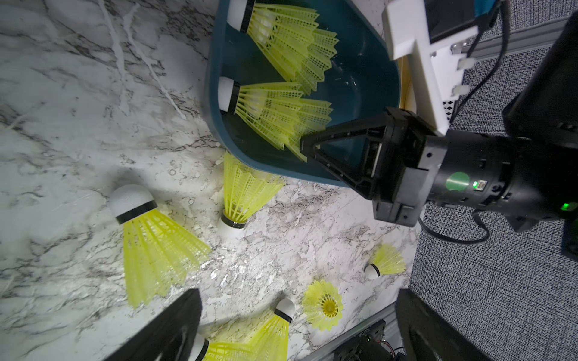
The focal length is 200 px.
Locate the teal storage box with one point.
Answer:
[212,93]

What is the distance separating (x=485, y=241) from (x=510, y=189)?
0.580 meters

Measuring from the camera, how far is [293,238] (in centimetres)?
28.5

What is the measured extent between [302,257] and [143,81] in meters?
0.265

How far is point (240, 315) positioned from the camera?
0.824ft

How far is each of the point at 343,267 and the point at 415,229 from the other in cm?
32.0

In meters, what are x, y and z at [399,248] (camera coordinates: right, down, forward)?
(0.274, 0.158, 0.526)

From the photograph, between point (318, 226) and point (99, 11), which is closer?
point (99, 11)

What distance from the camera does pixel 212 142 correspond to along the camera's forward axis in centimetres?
19.6

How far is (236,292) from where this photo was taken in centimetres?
24.2

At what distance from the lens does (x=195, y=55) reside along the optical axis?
175 mm

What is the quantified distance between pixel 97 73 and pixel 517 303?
854 millimetres

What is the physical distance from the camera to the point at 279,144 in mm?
199

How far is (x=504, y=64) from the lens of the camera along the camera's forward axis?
0.555 metres

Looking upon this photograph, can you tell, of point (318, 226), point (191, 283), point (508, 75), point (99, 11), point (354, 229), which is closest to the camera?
point (99, 11)

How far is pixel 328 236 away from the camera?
1.094 feet

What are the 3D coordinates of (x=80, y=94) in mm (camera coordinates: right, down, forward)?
(-146, -58, 138)

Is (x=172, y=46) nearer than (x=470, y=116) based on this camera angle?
Yes
